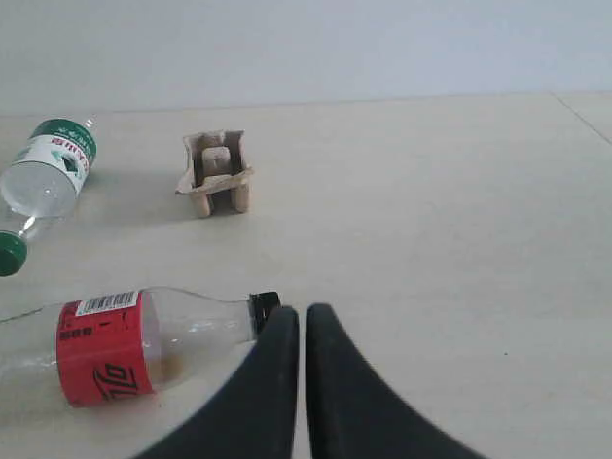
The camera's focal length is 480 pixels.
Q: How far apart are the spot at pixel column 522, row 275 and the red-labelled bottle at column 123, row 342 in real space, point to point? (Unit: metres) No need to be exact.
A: Somewhere around 0.30 metres.
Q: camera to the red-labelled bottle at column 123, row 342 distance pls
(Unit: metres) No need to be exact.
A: Around 0.27 metres.
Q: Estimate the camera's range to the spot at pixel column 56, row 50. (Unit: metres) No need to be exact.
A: The spot at pixel column 56, row 50 sits about 0.60 metres away.
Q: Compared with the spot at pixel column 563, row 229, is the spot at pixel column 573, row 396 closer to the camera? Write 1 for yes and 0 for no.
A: 1
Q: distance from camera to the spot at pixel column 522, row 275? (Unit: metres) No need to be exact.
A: About 0.39 metres.
